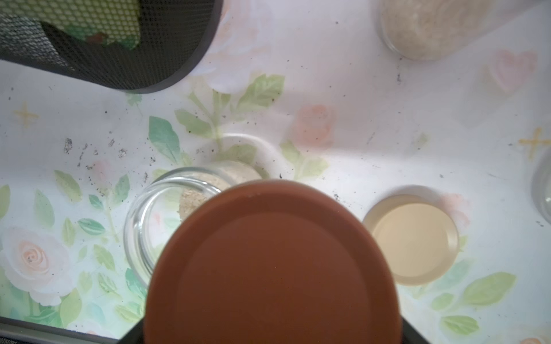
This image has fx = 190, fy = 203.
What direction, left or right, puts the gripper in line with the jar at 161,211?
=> left
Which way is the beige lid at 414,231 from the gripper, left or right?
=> right
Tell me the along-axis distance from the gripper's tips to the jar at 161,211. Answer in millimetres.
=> 122
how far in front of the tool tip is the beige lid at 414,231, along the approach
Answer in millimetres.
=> 81
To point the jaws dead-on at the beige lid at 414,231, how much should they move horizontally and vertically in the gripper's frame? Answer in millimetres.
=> 134 to the right, 34 down
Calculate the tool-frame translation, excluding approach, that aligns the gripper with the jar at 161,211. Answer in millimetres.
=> 129 to the left, 44 down
